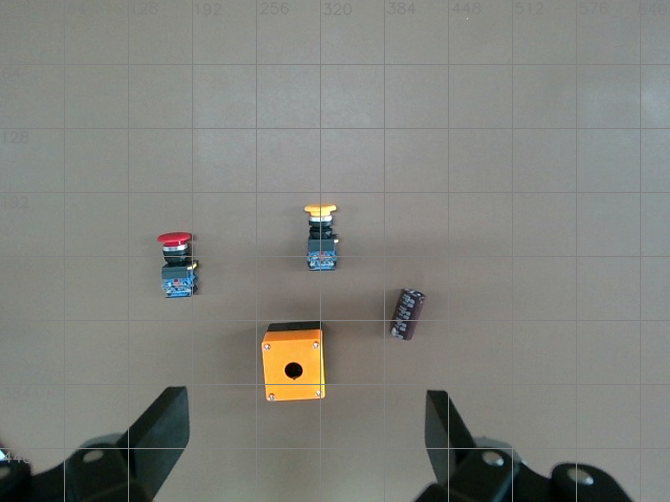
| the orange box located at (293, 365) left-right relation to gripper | left |
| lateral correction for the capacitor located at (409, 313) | right |
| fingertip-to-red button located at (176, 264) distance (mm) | 385 |
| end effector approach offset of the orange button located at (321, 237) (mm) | 340 |
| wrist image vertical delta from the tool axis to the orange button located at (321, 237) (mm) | 39 up |
